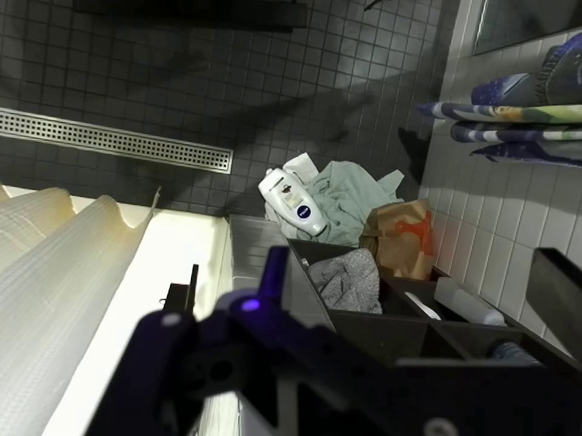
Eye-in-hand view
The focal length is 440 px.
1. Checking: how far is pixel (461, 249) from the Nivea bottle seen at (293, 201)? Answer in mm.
498 mm
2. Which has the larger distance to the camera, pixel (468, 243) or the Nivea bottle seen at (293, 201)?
the Nivea bottle seen at (293, 201)
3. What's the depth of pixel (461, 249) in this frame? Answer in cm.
114.5 cm
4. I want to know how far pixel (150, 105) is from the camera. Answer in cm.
127.3 cm
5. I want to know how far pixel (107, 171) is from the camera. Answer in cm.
129.1 cm
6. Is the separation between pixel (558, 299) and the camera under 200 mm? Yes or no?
yes
